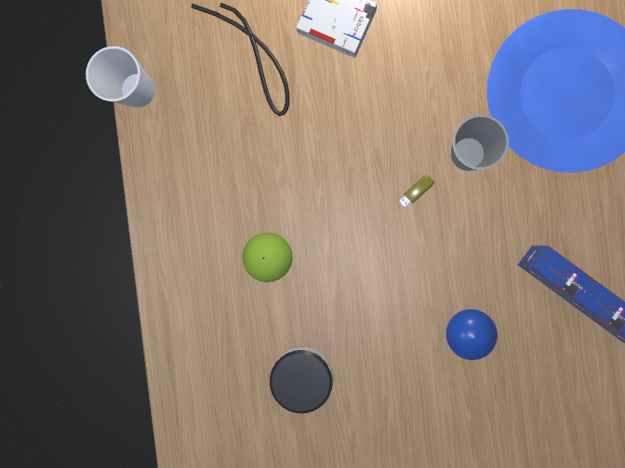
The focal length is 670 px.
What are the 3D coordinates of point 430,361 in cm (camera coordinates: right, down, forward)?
(16.1, 17.5, 90.8)

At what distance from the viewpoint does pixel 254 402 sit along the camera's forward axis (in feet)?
3.050

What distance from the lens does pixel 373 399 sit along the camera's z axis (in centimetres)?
91.4

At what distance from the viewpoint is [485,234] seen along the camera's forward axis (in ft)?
2.961

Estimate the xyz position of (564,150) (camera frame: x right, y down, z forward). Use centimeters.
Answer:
(33.8, -11.2, 88.4)

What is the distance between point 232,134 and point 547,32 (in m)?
0.451

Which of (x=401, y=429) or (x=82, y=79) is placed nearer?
(x=401, y=429)

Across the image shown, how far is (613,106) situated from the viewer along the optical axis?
884 millimetres

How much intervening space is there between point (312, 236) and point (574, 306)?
1.208 ft

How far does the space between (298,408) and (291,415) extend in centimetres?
4.2

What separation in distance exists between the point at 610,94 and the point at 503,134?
20.1 centimetres

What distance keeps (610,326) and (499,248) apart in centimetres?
17.2

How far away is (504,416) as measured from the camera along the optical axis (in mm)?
898

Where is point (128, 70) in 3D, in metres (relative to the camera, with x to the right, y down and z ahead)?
(-0.254, -0.227, 0.929)

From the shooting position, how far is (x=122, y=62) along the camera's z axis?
2.965 ft

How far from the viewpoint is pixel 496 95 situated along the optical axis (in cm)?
88.9

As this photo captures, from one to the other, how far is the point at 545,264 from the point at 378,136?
0.924 ft

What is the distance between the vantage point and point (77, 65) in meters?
1.597

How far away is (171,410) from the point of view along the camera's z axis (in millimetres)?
940
